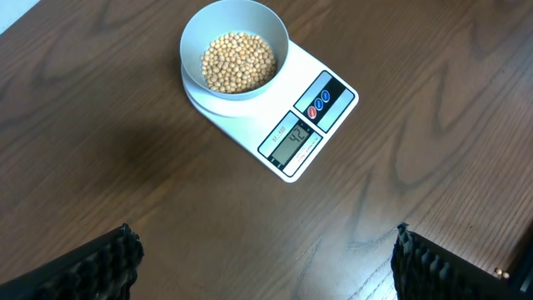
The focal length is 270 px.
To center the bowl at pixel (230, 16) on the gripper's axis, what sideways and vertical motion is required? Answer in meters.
left: 0.045 meters, up: 0.074 meters

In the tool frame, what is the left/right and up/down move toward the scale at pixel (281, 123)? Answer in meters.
right: 0.018 meters, down: 0.049 meters

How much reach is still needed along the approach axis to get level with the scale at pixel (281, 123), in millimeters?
about 251 millimeters

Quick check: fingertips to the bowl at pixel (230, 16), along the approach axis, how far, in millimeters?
about 291 millimeters

